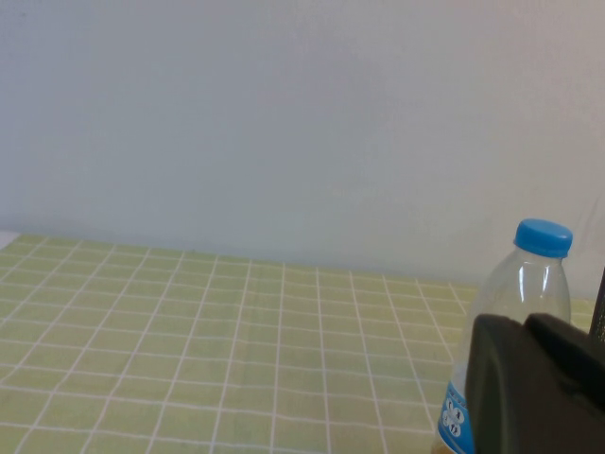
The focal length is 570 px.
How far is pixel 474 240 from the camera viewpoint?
0.80 m

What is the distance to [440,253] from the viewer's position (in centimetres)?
80.9

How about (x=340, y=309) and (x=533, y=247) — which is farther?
(x=340, y=309)

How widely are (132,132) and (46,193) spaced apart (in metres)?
0.15

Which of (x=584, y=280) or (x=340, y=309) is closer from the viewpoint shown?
(x=340, y=309)

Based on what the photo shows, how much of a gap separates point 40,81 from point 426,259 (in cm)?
56.4

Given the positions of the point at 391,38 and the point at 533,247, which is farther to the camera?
the point at 391,38

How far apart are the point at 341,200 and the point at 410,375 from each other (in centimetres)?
27.7

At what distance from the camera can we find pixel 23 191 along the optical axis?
789 millimetres

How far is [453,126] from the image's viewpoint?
73.7cm

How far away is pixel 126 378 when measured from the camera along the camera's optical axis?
0.53 meters

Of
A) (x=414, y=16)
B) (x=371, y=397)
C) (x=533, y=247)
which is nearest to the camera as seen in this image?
(x=533, y=247)

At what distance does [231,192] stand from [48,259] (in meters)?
0.25

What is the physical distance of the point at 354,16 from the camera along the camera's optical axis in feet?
2.24

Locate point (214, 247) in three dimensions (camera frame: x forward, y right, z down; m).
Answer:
(0.815, -0.121, 0.018)

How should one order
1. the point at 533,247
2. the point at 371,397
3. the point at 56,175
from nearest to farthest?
1. the point at 533,247
2. the point at 371,397
3. the point at 56,175

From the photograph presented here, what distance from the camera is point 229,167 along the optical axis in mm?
765

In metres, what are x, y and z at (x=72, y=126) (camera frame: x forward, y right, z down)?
(0.749, -0.295, -0.142)

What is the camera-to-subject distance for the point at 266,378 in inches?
21.92

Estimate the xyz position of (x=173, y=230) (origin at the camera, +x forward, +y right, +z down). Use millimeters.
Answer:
(806, -177, -7)

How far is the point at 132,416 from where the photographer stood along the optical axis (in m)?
0.49

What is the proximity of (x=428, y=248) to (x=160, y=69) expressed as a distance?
16.97 inches

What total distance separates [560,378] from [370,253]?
2.395 feet
